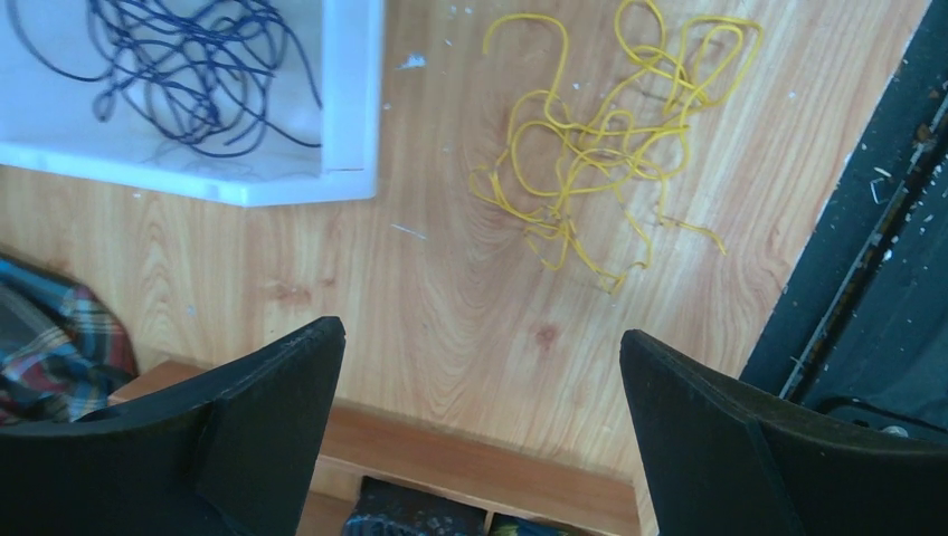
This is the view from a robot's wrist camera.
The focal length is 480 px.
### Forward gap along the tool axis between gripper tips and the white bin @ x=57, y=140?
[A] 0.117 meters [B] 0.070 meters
[A]

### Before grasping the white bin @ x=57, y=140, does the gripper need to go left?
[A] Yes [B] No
[A]

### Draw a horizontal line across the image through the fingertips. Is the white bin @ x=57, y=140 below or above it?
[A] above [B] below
[A]

